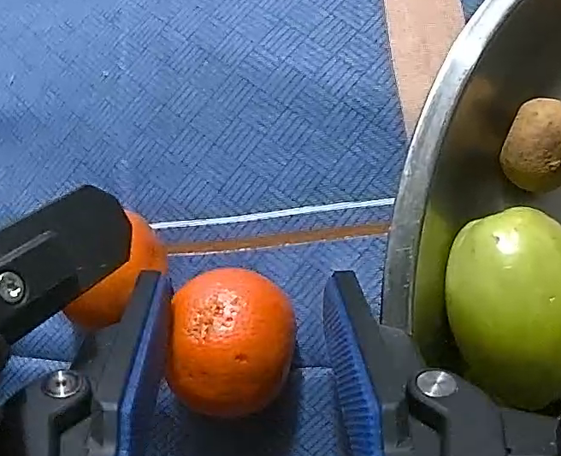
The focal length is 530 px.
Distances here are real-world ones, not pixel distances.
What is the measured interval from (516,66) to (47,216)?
0.12 meters

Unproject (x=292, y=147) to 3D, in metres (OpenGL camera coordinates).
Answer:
(0.004, 0.024, -0.156)

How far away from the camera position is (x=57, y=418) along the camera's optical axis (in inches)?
2.84

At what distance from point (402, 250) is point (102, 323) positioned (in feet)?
0.28

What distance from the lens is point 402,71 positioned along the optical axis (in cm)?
15.2

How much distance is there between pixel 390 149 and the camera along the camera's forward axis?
151 millimetres

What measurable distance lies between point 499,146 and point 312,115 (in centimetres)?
5.6

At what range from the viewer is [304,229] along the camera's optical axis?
0.504 feet

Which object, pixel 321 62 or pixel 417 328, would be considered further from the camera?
pixel 321 62

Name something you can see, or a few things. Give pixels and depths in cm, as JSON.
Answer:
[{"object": "steel bowl", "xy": [458, 78], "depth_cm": 12.0}, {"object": "green fruit", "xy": [518, 309], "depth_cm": 10.9}]

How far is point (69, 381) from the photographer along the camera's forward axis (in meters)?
0.08

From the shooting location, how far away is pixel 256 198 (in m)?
0.16

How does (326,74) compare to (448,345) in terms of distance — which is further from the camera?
(326,74)

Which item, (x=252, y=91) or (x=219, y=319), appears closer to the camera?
(x=219, y=319)

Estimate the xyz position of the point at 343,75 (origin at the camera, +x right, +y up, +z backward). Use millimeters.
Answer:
(20, 46, -154)

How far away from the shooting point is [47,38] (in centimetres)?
17.8

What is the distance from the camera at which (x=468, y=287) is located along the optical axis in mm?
117

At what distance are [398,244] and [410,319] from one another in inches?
0.69
